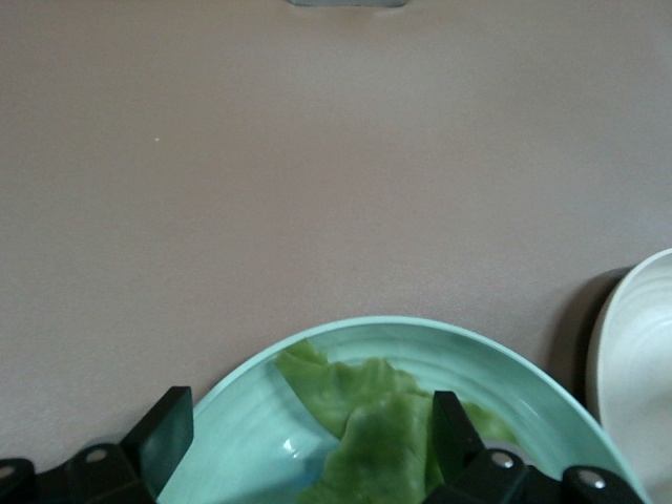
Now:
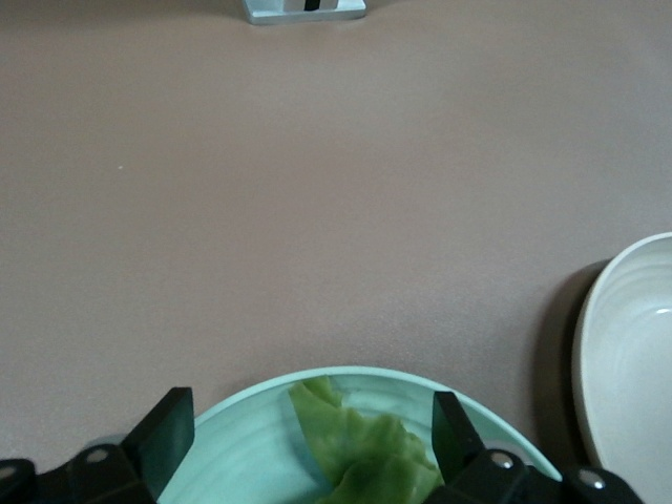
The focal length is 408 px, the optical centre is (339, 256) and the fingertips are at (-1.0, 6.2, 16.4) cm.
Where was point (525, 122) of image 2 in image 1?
[554, 125]
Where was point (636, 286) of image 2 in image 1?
[652, 295]
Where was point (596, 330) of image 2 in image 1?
[611, 335]
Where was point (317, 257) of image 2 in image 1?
[346, 244]
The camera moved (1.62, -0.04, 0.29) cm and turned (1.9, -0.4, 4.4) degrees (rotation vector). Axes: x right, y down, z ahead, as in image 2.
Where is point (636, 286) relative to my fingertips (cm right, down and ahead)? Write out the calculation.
Match in image 1: (652, 295)
Lens distortion: small
Without the rotation = (652, 295) rotated by (-1.9, 0.4, -4.4) degrees = (660, 284)
Disparity in x = 660 - 636 = 24 px
Pixels from centre = 660 - 339 = 321 px
Depth = (focal length * move right - pixels from centre * move ahead) / disparity = (408 * 1.62 - 321 * 0.29) / 24 = (660.96 - 93.09) / 24 = 567.87 / 24 = 23.7 cm
Right of the camera: about 17.5 cm
Down from the camera: about 1.7 cm
Offset = (right, down, depth) - fingertips = (17.5, 1.7, 23.7) - (-1.0, 6.2, 16.4) = (18.5, -4.5, 7.3) cm
Between the fingers? no
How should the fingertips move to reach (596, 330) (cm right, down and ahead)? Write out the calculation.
Match in image 1: (611, 335)
Lens distortion: small
Without the rotation = (611, 335) rotated by (-1.9, 0.4, -4.4) degrees = (623, 328)
Disparity in x = 623 - 596 = 27 px
Pixels from centre = 623 - 339 = 284 px
Depth = (focal length * move right - pixels from centre * move ahead) / disparity = (408 * 1.62 - 284 * 0.29) / 27 = (660.96 - 82.36) / 27 = 578.6 / 27 = 21.4 cm
Right of the camera: about 13.7 cm
Down from the camera: about 3.9 cm
Offset = (right, down, depth) - fingertips = (13.7, 3.9, 21.4) - (-1.0, 6.2, 16.4) = (14.7, -2.3, 5.0) cm
Between the fingers? no
